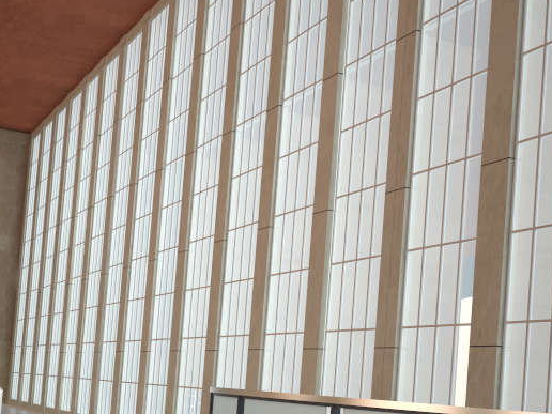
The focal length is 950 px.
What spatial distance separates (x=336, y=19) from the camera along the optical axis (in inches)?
1001

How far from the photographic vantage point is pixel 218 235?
30.4m

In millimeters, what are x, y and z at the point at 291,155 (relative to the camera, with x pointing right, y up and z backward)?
(409, 1394, -26899)

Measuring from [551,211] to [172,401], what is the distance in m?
18.1

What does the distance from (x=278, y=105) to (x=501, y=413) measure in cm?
1946

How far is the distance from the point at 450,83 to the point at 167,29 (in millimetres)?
19817

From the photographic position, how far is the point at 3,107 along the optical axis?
5630cm

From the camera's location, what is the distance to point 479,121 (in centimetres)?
1956

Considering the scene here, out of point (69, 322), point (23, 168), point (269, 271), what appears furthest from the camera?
point (23, 168)

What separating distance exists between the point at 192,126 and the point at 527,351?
19.3 meters

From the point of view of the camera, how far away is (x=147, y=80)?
1584 inches

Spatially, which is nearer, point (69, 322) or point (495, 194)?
point (495, 194)

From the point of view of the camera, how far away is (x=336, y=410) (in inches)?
420

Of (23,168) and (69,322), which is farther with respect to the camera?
(23,168)

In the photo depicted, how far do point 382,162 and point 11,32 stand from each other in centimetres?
2712

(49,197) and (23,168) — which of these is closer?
(49,197)

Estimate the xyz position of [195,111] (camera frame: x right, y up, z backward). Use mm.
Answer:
(-2870, 3322, -34030)

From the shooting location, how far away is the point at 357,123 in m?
23.9

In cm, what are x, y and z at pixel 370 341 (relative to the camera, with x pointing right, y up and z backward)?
(217, -308, -2172)

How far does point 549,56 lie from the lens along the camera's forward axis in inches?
712

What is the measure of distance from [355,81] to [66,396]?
27.5m

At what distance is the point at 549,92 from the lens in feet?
58.7

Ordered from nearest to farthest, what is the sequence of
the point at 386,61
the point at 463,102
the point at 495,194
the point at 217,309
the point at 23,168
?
the point at 495,194
the point at 463,102
the point at 386,61
the point at 217,309
the point at 23,168
